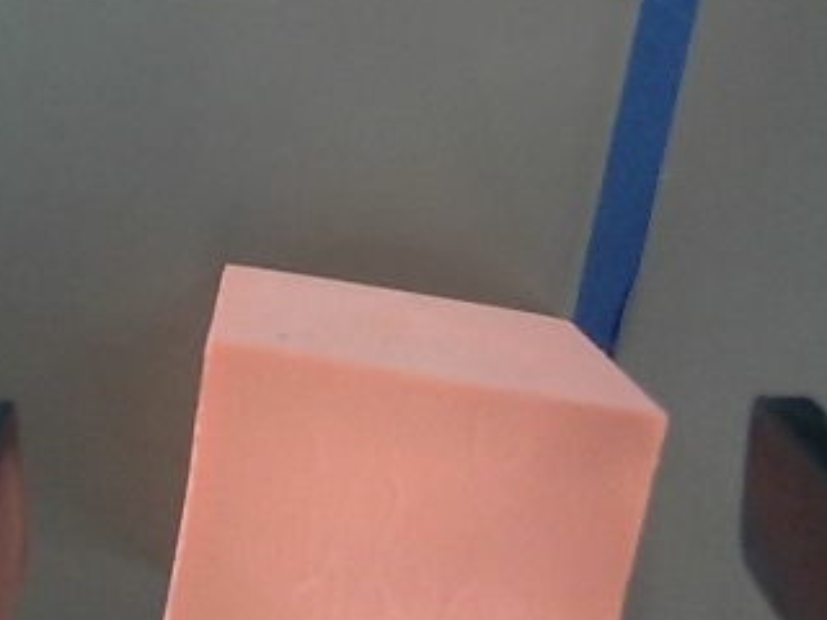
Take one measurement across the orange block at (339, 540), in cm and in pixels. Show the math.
Actual size ≈ 5.8 cm
Opposite edges: (184, 514), (623, 588)
Size in pixels = sqrt((623 - 184)^2 + (588 - 514)^2) = 445 px
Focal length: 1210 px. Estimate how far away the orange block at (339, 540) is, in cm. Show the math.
Distance from the camera = focal length * actual size / size in pixels = 1210 * 5.8 / 445 = 15.8 cm
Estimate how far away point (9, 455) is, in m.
0.142
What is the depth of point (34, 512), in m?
0.219
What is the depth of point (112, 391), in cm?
21.7
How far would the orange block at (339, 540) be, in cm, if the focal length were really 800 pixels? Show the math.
Distance from the camera = focal length * actual size / size in pixels = 800 * 5.8 / 445 = 10.4 cm
